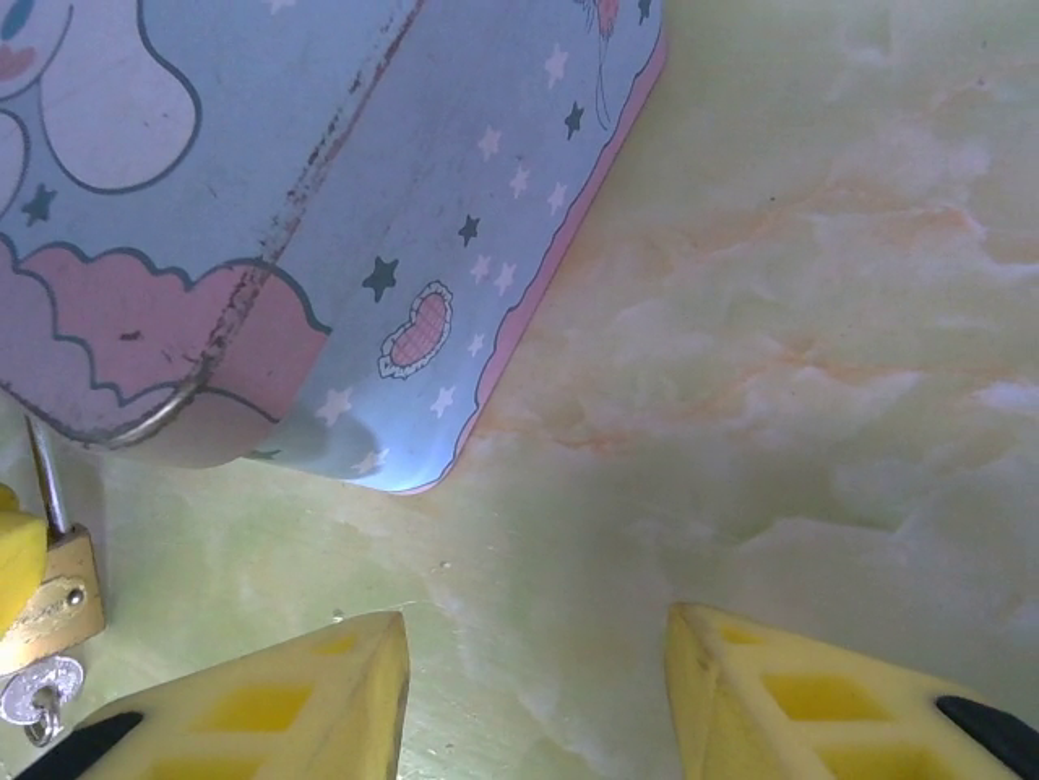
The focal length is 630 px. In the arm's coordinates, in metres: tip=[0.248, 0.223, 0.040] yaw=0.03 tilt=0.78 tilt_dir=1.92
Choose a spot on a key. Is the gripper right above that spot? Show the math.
Key: pixel (33, 696)
Going straight down, the gripper lands at: (583, 626)
Gap right in the picture ≈ -0.134 m
Gap up in the picture ≈ -0.015 m
Picture right, in the arm's axes = (cos(yaw), sin(yaw)) = (cos(0.03), sin(0.03)) = (1.000, 0.030)
Picture up, in the arm's axes = (-sin(yaw), cos(yaw)) = (-0.030, 1.000)
Move = gap right × picture right + gap up × picture up = -0.134 × (1.000, 0.030) + (-0.015) × (-0.030, 1.000) = (-0.134, -0.019) m
Goal = tip + move = (0.248, 0.223) + (-0.134, -0.019) = (0.114, 0.204) m
Length of the move = √((-0.134)² + (-0.019)²) = 0.135 m
Lined up (within 0.02 m)? 0.135 ≥ 0.02, so no
